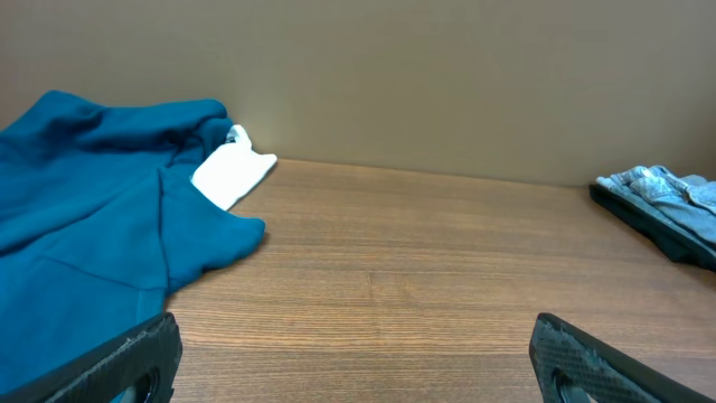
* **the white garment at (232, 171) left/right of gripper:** left
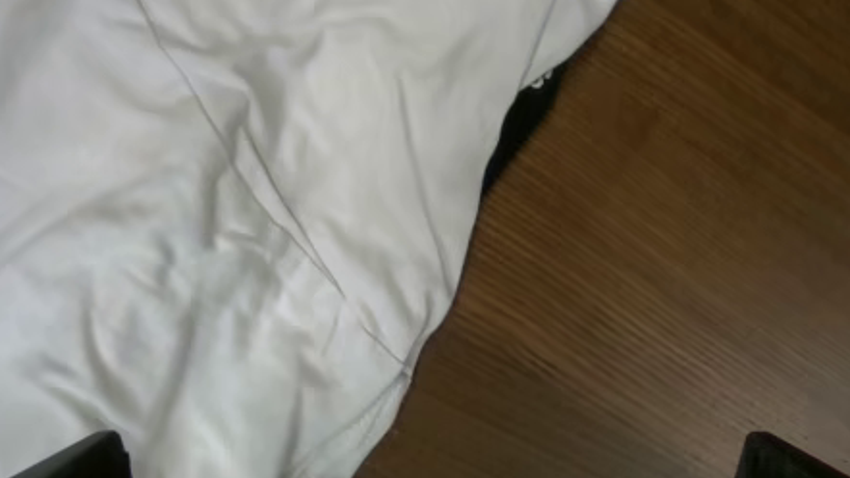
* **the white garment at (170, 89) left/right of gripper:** left
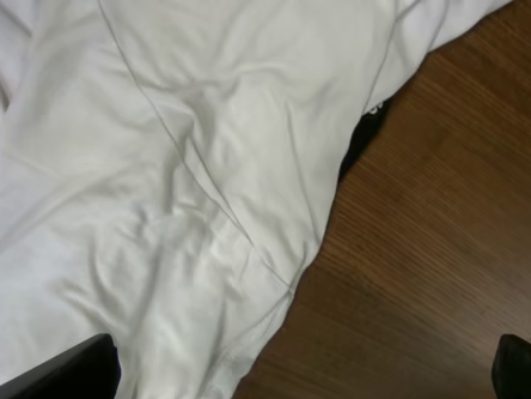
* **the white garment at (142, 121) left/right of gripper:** left
